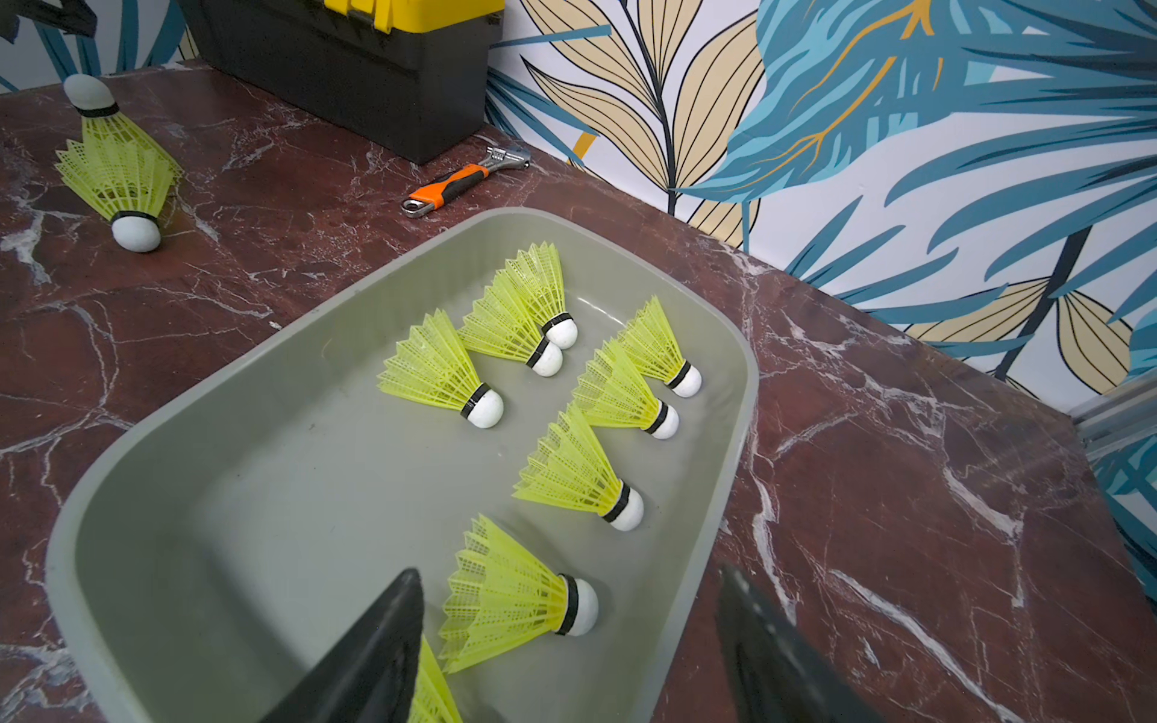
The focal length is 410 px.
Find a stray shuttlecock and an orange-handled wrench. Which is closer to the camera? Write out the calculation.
Stray shuttlecock: at (648, 342), depth ≈ 31.9 cm
Orange-handled wrench: at (452, 184), depth ≈ 44.6 cm
Comparison: 31.9 < 44.6
Closer: stray shuttlecock
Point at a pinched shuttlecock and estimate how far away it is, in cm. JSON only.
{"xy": [512, 604], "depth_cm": 19.1}
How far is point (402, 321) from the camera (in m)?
0.30
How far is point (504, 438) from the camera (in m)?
0.29
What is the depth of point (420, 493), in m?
0.26
